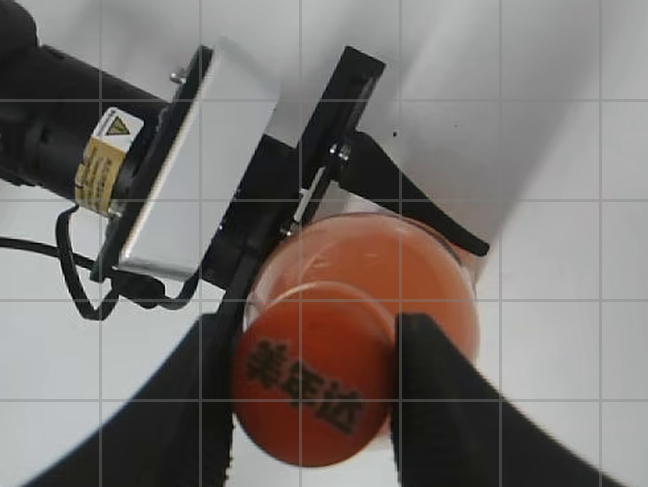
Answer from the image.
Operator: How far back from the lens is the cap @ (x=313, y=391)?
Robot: 10.9cm
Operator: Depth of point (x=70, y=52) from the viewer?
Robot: 42.7cm
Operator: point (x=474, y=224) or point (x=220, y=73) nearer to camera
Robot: point (x=220, y=73)
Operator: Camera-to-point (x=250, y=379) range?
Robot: 11.0cm
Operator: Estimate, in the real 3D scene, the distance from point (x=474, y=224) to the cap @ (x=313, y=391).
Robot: 28.7cm
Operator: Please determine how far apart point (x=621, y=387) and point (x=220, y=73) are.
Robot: 28.7cm
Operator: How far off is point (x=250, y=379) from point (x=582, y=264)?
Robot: 30.3cm
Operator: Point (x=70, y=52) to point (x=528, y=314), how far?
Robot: 33.5cm
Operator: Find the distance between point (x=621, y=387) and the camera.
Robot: 36.8cm
